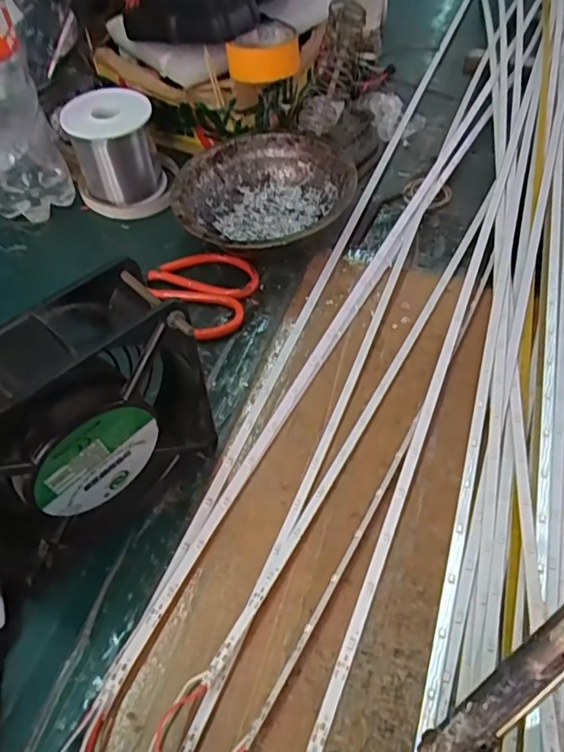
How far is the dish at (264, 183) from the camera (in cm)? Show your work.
Edges: (170, 200), (358, 181)
True span ≈ 13.7 cm
Apparent span = √((358 - 170)² + (200 - 181)²) = 189 px
Focal length ≈ 580 px
Depth = focal length × true span / apparent span = 580 × 13.7 / 189 = 42.0 cm
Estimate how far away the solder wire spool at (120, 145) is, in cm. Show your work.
Edges: (100, 89), (128, 220)
True span ≈ 10.2 cm
Apparent span = √((128 - 100)² + (220 - 89)²) = 134 px
Depth = focal length × true span / apparent span = 580 × 10.2 / 134 = 44.1 cm
